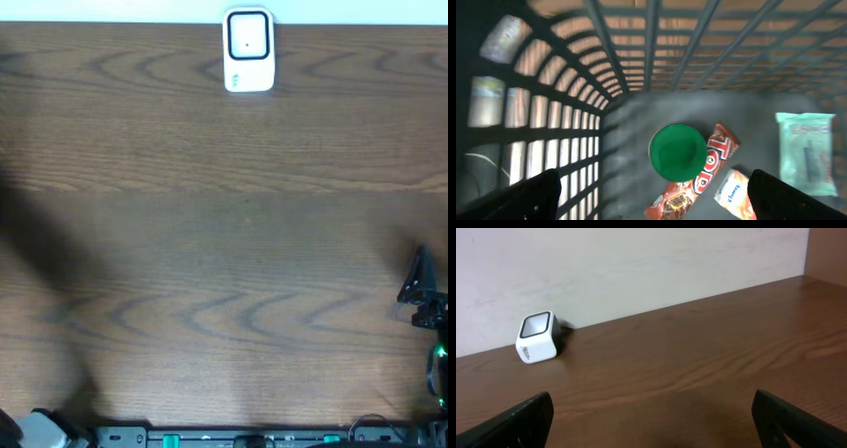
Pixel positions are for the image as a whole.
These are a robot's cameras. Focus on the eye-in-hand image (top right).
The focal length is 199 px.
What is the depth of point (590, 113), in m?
0.246
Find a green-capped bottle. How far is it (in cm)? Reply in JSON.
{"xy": [678, 151], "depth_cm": 21.9}
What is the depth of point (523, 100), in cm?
12.4
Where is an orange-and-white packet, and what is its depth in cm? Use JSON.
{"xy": [734, 192], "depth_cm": 27.2}
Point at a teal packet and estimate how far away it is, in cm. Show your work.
Position in the image: (804, 152)
Edges: (780, 155), (832, 153)
Size in pixels = √((832 - 780)² + (155 - 153)²) = 52 px
Physical size ≈ 7.4 cm
Depth = focal length × physical size / size in pixels = 199 × 7.4 / 52 = 28.3 cm
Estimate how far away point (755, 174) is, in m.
0.088
